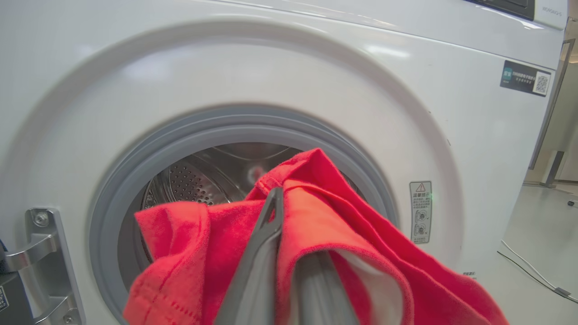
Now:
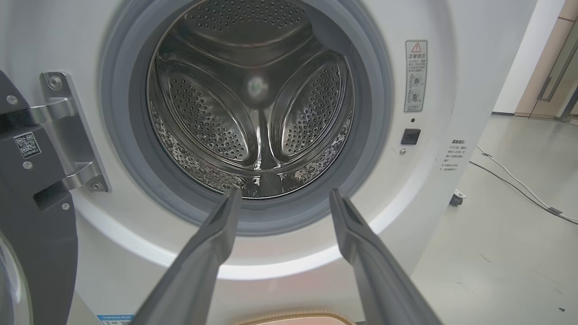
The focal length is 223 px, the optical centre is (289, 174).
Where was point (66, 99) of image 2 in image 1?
[50, 236]
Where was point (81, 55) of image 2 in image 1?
[74, 193]
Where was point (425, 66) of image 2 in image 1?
[429, 203]
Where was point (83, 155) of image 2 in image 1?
[60, 288]
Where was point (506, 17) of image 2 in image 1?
[507, 161]
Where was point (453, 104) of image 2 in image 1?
[461, 239]
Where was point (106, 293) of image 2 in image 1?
out of view
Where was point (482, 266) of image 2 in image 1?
out of view
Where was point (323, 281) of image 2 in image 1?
out of view
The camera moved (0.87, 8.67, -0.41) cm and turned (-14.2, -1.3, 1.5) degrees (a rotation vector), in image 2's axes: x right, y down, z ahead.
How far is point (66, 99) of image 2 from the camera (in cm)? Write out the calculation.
In image 1: (50, 236)
Lens distortion: too large to triangulate
Estimated depth ≈ 20.9 cm
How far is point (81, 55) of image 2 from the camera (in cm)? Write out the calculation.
In image 1: (74, 193)
Lens distortion: too large to triangulate
Estimated depth ≈ 20.0 cm
